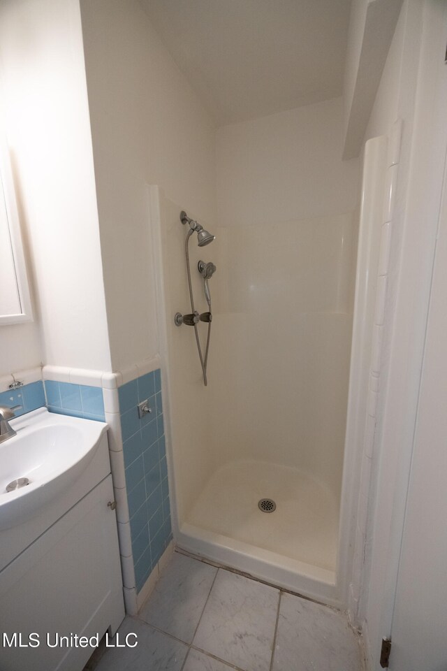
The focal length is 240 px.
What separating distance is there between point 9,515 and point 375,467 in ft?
3.35

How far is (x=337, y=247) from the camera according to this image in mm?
1475

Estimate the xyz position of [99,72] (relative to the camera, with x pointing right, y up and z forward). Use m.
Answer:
(-0.40, 0.86, 0.78)

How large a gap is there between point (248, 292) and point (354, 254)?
26.5 inches

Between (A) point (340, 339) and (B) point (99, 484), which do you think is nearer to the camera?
(B) point (99, 484)

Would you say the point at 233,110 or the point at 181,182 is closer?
the point at 181,182

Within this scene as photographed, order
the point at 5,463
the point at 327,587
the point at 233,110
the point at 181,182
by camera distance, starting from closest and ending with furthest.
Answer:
the point at 5,463
the point at 327,587
the point at 181,182
the point at 233,110

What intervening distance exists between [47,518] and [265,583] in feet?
3.31

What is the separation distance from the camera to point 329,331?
60.2 inches

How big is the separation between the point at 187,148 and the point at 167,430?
1501 mm

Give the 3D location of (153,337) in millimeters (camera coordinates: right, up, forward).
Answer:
(-318, -11, 1090)

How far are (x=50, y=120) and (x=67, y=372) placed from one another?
2.83 feet

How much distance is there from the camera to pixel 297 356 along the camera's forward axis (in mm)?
1639

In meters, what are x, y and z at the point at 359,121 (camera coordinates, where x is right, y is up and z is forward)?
(0.62, 0.97, 1.09)

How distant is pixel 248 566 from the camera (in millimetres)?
1125

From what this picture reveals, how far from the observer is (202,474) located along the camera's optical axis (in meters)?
1.58

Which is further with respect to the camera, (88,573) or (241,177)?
(241,177)

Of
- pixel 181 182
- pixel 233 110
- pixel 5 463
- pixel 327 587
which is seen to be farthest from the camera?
pixel 233 110

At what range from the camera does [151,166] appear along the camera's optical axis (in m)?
1.04

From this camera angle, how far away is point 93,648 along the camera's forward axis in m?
0.82

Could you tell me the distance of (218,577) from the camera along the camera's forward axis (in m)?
1.12

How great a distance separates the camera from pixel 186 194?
51.6 inches

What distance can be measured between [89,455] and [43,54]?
50.4 inches
